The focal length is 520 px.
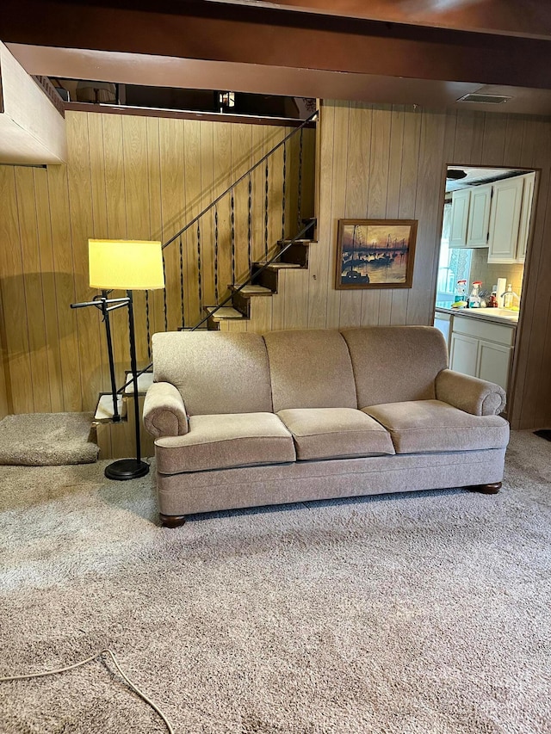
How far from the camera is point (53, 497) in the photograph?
3111mm

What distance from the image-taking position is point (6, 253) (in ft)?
13.3

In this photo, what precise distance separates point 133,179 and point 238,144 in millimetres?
907

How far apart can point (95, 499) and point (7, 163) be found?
8.70 ft

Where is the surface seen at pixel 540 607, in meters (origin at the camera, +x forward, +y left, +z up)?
(2.21, -1.13, -1.03)

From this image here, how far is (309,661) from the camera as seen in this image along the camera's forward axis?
1.89 m

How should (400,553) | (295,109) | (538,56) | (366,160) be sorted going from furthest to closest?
1. (295,109)
2. (366,160)
3. (538,56)
4. (400,553)

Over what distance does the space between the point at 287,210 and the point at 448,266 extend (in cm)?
297

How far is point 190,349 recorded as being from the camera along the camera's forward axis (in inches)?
134

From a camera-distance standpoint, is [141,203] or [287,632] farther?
[141,203]

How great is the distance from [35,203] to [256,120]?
6.23 ft

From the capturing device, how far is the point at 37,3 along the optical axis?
2.49 m

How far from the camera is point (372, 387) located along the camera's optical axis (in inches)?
143

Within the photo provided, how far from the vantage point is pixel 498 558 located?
2559 millimetres

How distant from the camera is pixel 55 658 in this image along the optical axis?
1.89 m

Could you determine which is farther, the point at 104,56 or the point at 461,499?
the point at 461,499

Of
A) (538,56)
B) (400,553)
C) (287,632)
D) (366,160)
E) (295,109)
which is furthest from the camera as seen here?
(295,109)

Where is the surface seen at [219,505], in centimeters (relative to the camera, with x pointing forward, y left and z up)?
(284, 31, -76)

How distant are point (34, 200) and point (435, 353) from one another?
10.8 ft

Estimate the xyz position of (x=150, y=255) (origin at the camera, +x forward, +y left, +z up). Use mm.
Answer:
(3152, 765, 678)

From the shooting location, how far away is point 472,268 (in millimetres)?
6125

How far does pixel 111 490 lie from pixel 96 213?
223 centimetres

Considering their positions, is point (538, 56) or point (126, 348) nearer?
point (538, 56)
